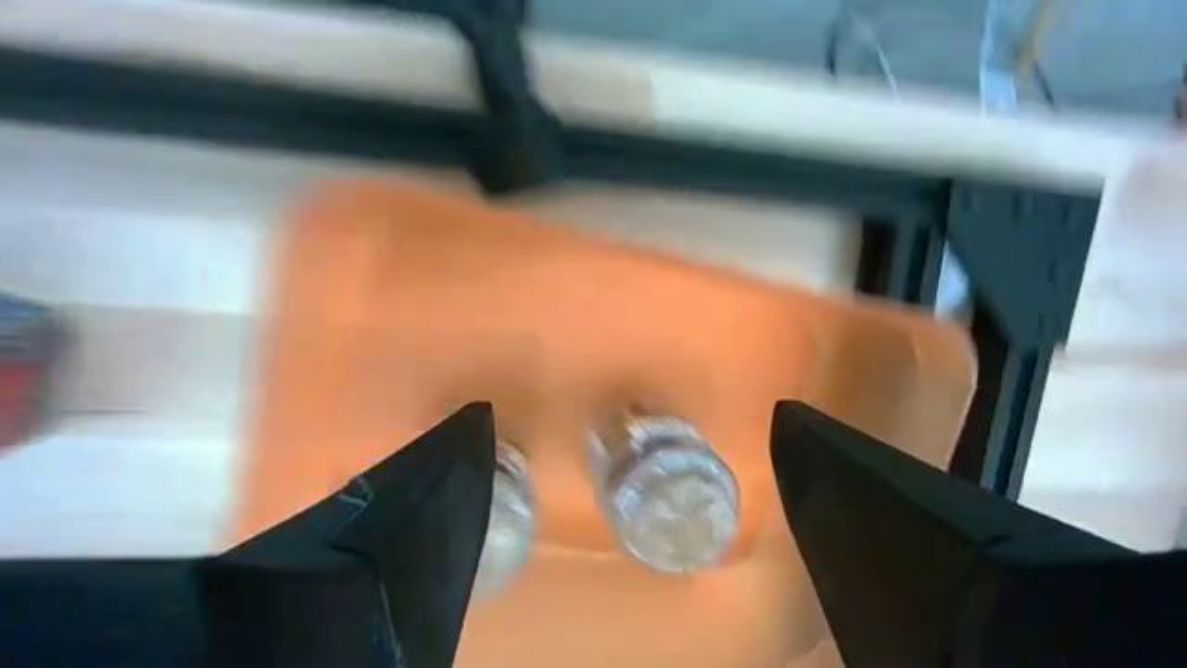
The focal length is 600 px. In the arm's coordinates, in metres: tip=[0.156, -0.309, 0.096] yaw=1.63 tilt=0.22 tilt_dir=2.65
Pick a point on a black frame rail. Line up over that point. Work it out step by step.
Black frame rail: at (1015, 229)
Spot straight below the gripper: (587, 331)
Offset right in the image ≈ 0.148 m
Offset up in the image ≈ 0.035 m
Image right, in the arm's axes = (cos(yaw), sin(yaw)) = (cos(1.63), sin(1.63)) = (-0.059, 0.998)
Image up, in the arm's axes = (-sin(yaw), cos(yaw)) = (-0.998, -0.059)
Move = offset right × image right + offset up × image up = 0.148 × (-0.059, 0.998) + 0.035 × (-0.998, -0.059) = (-0.044, 0.146) m
New position = tip + move = (0.156, -0.309) + (-0.044, 0.146) = (0.112, -0.163) m
Length of the move = √((-0.044)² + 0.146²) = 0.152 m
Lined up before the move (within 0.02 m)? 0.152 ≥ 0.02, so no
